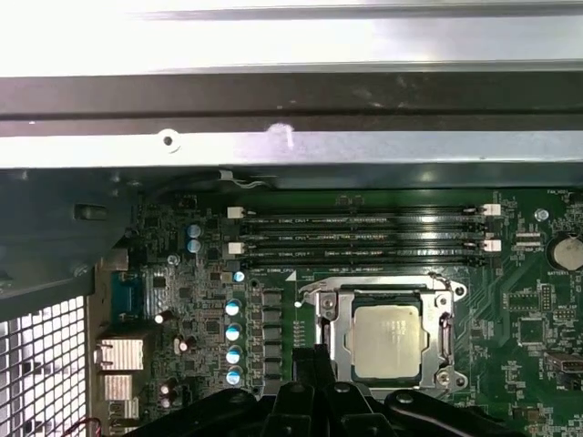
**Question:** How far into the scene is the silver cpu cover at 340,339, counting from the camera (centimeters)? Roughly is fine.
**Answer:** Around 21 centimeters.

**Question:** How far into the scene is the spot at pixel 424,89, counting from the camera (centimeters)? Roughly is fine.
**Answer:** Around 7 centimeters.

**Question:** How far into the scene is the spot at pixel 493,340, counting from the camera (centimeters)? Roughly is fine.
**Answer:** Around 22 centimeters.

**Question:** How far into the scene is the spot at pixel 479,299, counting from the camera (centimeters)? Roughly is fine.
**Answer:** Around 22 centimeters.

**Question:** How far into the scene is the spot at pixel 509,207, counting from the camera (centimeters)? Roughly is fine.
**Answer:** Around 22 centimeters.

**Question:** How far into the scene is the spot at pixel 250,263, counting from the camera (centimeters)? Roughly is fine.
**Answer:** Around 22 centimeters.

